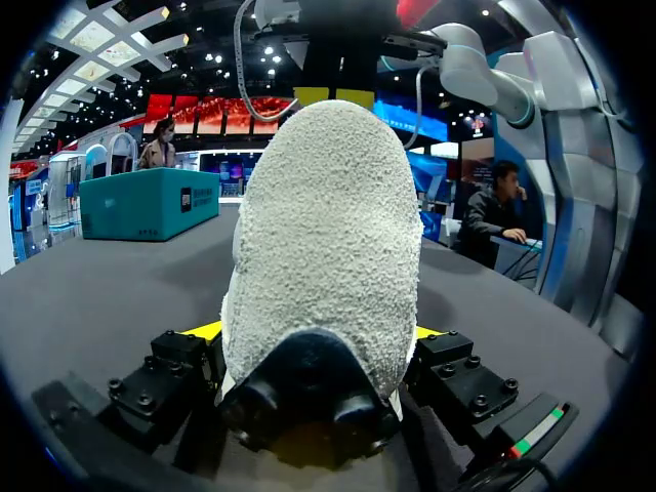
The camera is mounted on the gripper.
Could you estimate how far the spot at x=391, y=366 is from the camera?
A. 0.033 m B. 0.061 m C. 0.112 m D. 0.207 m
B
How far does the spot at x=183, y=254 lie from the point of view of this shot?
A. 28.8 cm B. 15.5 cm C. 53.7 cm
A
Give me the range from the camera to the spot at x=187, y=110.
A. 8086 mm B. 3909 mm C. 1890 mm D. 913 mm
B
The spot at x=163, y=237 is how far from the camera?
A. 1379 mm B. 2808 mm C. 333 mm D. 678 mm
C
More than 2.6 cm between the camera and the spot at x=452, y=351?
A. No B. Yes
B
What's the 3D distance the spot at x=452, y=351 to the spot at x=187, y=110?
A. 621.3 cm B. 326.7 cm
A
